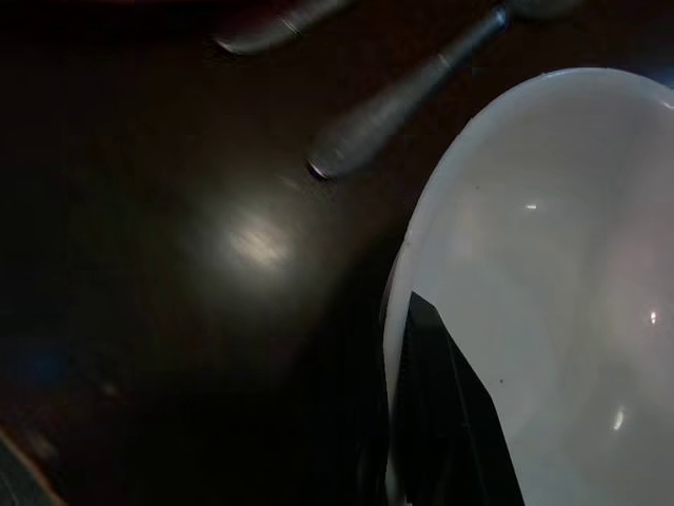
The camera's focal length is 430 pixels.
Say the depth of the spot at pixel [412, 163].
I'd estimate 0.151 m.
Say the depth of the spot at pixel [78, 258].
I'd estimate 0.114 m.
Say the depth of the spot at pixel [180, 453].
I'd estimate 0.110 m.
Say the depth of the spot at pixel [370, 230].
I'd estimate 0.142 m.
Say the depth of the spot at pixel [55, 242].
I'd estimate 0.113 m.
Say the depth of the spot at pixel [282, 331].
I'd estimate 0.127 m.
